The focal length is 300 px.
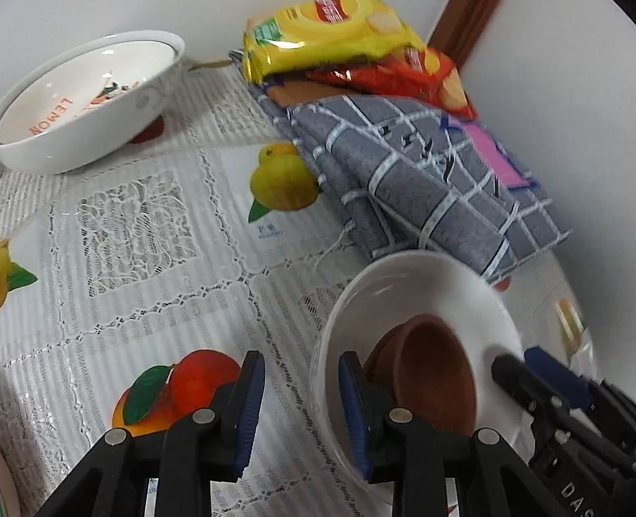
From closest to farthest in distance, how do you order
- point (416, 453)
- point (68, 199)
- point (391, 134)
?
point (416, 453)
point (68, 199)
point (391, 134)

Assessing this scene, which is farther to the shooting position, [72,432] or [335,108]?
[335,108]

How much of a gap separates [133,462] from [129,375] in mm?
93

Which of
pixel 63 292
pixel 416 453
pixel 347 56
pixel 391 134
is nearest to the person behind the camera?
pixel 416 453

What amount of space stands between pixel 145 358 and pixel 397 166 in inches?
7.22

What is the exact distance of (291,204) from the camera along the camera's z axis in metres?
0.211

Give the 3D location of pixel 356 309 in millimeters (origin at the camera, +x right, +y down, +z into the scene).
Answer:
(17, 22, 131)

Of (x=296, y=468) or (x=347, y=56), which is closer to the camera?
(x=296, y=468)

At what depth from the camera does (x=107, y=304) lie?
142 millimetres

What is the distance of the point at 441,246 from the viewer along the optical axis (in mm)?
157

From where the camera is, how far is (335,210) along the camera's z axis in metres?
0.216

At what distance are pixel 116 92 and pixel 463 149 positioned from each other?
352 mm

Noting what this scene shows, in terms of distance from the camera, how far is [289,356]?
6.27 inches

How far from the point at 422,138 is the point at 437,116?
4.5cm

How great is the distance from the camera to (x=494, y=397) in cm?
13.3

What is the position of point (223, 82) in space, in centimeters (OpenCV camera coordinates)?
(-10.1, -19.8, 27.6)

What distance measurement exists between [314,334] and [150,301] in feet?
0.324

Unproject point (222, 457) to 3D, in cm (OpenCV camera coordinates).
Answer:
(-2.4, 5.1, 6.1)

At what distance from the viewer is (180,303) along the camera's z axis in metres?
0.156

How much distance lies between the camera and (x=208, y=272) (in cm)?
17.0

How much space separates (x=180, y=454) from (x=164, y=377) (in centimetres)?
9.4

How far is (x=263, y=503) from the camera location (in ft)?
0.377

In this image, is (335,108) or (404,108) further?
(404,108)
